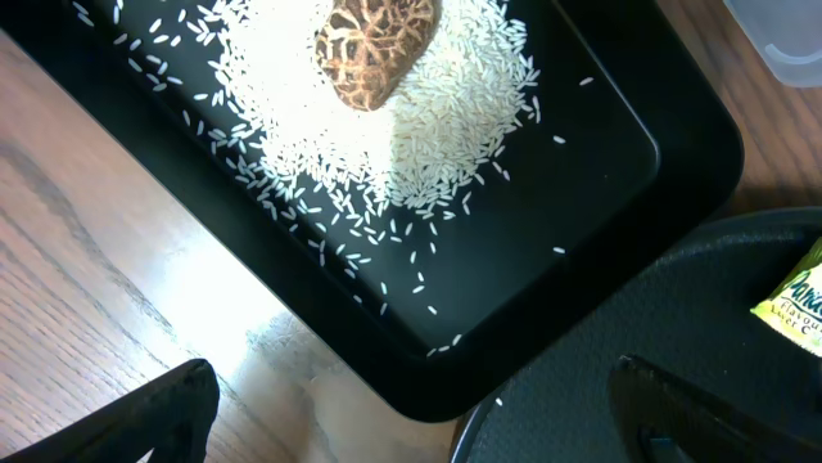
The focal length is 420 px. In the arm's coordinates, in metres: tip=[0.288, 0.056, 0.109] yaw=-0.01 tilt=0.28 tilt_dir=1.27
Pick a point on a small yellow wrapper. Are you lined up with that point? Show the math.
Small yellow wrapper: pixel (789, 310)
Where the gripper would land: (392, 254)
Error right in the picture ≈ 0.208 m
Error up in the picture ≈ -0.028 m
Picture right, in the arm's axes = (cos(yaw), sin(yaw)) = (cos(-0.01), sin(-0.01)) = (1.000, -0.010)
Picture up, in the arm's axes = (-sin(yaw), cos(yaw)) = (0.010, 1.000)
Move = error right × picture right + error up × picture up = 0.208 × (1.000, -0.010) + (-0.028) × (0.010, 1.000) = (0.208, -0.030) m
Target = tip + move = (0.288, 0.056) + (0.208, -0.030) = (0.496, 0.026) m
Distance to move = √(0.208² + (-0.030)²) = 0.210 m
Lined up (within 0.02 m)? 0.210 ≥ 0.02, so no
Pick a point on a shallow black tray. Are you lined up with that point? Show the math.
Shallow black tray: pixel (609, 193)
Where the gripper would land: (392, 254)
Error right in the picture ≈ 0.110 m
Error up in the picture ≈ 0.032 m
Picture right, in the arm's axes = (cos(yaw), sin(yaw)) = (cos(-0.01), sin(-0.01)) = (1.000, -0.010)
Picture up, in the arm's axes = (-sin(yaw), cos(yaw)) = (0.010, 1.000)
Move = error right × picture right + error up × picture up = 0.110 × (1.000, -0.010) + 0.032 × (0.010, 1.000) = (0.110, 0.031) m
Target = tip + move = (0.288, 0.056) + (0.110, 0.031) = (0.398, 0.087) m
Distance to move = √(0.110² + 0.031²) = 0.114 m
Lined up (within 0.02 m)? 0.114 ≥ 0.02, so no
